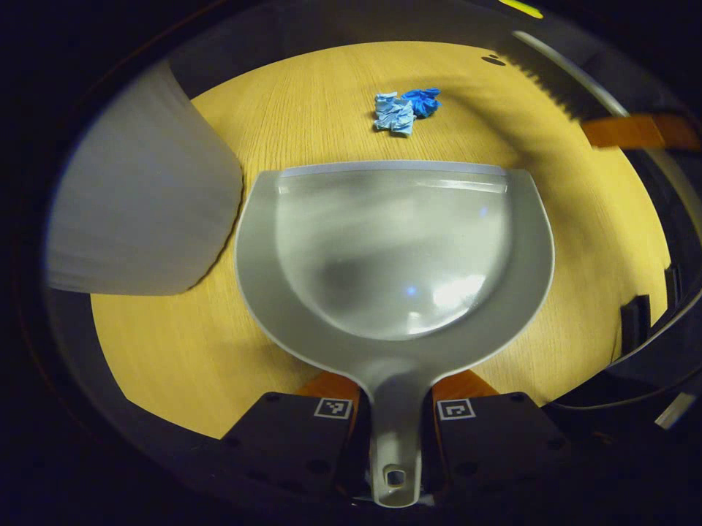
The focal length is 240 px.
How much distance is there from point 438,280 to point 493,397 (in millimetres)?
103

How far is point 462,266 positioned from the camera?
0.15 meters

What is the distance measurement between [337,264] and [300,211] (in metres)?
0.06

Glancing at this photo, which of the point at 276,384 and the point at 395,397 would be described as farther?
the point at 276,384

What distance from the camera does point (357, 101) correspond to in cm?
22.6

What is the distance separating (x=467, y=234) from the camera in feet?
0.51

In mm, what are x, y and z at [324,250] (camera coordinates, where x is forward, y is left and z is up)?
(175, 20, 11)

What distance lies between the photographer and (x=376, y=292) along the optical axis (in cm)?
16.2

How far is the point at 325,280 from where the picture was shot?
170 mm

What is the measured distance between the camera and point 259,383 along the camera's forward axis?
188 millimetres

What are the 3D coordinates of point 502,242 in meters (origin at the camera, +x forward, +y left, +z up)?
(0.148, -0.112, 0.019)

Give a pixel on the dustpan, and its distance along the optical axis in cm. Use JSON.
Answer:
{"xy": [395, 248], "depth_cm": 16.6}

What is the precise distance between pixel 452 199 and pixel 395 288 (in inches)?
3.47

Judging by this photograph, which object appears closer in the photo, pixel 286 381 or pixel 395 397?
pixel 395 397

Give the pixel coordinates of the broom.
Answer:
(549, 80)

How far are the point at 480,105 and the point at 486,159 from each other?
118 millimetres

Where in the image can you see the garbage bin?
[147,197]

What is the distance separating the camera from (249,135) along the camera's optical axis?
0.24m

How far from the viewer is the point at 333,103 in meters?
0.23
